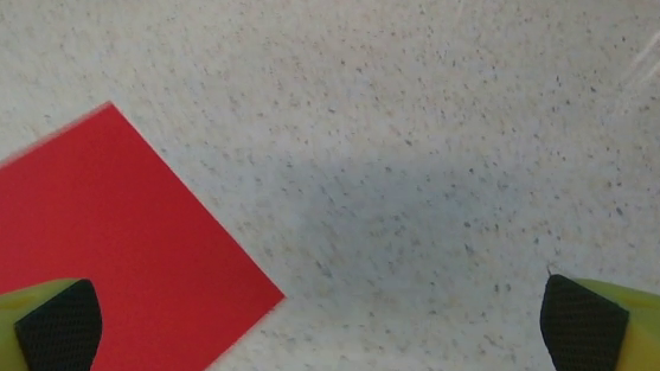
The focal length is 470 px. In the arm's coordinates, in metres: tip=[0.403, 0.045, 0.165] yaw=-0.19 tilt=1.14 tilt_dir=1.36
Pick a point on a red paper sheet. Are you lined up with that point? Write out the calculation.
Red paper sheet: at (88, 205)
Where the gripper would land, going straight down: below the image
Offset right in the image: about -0.133 m
Offset up in the image: about 0.108 m
Image right, in the arm's axes = (cos(yaw), sin(yaw)) = (cos(-0.19), sin(-0.19)) = (0.982, -0.189)
Image up, in the arm's axes = (-sin(yaw), cos(yaw)) = (0.189, 0.982)
Move = offset right * image right + offset up * image up = -0.133 * (0.982, -0.189) + 0.108 * (0.189, 0.982) = (-0.110, 0.131) m
New position = tip + move = (0.403, 0.045) + (-0.110, 0.131) = (0.293, 0.176) m
Distance to move = sqrt((-0.110)^2 + 0.131^2) = 0.171 m
Lined up (within 0.02 m)? 0.171 >= 0.02, so no
